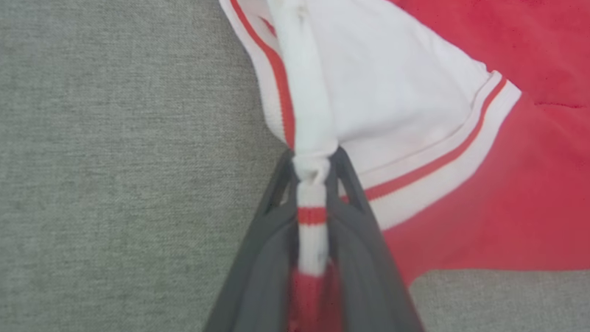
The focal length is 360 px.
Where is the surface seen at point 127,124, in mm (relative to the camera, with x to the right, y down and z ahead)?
(-72, -18, 162)

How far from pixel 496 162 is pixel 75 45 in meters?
0.205

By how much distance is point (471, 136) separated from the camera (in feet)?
0.504

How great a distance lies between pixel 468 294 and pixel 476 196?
47 millimetres

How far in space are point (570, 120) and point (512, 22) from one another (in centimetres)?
6.6

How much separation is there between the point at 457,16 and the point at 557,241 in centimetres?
13.6

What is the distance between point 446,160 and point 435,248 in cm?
4.5

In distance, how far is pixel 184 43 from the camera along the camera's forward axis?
0.173 meters

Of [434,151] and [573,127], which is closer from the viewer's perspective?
[434,151]

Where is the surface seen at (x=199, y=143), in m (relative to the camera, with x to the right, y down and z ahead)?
(-0.042, -0.011, 0.164)

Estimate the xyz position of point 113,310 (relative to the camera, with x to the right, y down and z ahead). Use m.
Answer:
(-0.069, 0.054, 0.149)

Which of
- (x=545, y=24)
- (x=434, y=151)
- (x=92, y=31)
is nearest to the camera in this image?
(x=434, y=151)

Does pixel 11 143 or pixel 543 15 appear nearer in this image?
pixel 11 143

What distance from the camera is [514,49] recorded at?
19.3 cm

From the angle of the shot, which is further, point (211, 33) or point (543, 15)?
point (543, 15)

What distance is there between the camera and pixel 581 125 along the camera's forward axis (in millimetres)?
187

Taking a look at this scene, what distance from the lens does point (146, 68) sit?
0.551ft

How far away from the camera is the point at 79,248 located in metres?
0.151

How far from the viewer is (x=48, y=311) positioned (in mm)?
145

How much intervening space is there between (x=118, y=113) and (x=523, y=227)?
0.202m

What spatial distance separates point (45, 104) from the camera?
0.520 feet

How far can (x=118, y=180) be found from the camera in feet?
0.514

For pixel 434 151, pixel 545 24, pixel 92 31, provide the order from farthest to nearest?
pixel 545 24 > pixel 92 31 > pixel 434 151
